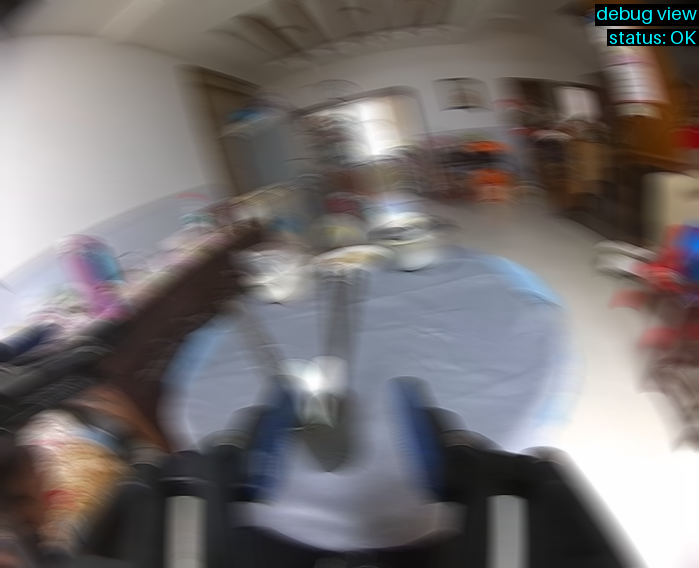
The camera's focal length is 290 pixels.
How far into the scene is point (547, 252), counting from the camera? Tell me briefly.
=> The depth is 2019 mm.
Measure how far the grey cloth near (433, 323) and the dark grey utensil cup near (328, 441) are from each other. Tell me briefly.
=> About 338 mm, straight-line.
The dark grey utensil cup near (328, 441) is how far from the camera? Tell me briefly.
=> It's 282 mm away.
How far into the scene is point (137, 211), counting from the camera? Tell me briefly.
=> I'd say 1563 mm.
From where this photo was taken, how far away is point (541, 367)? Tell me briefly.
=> I'd estimate 364 mm.
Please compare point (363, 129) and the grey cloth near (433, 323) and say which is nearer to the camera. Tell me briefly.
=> The grey cloth near (433, 323) is closer to the camera.
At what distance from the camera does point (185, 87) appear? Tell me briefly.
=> 2072 mm from the camera.
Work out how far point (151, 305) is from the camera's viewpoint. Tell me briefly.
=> 593 mm or so.
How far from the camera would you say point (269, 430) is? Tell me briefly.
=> 78 mm, roughly.
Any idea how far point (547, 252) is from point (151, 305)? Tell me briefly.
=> Somewhere around 2593 mm.
